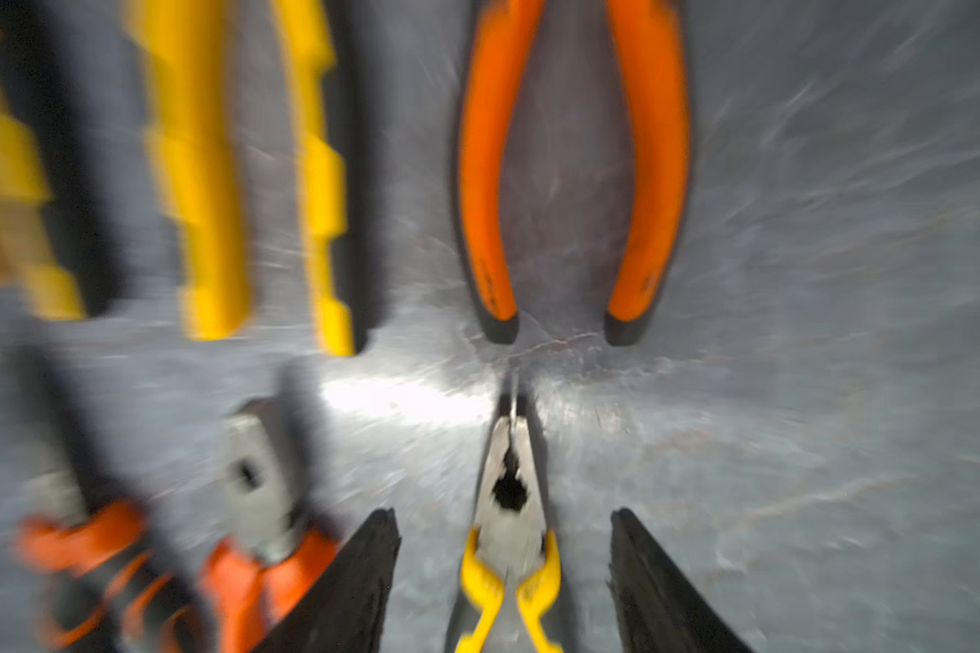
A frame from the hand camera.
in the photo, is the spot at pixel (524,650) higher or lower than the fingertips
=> lower
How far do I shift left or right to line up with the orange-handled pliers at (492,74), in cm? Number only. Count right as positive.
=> -0.2
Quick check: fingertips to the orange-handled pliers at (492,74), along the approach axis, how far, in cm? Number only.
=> 3.2
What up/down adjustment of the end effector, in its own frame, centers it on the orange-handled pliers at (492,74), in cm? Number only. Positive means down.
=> -9.7
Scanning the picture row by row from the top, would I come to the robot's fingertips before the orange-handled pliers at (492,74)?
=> no
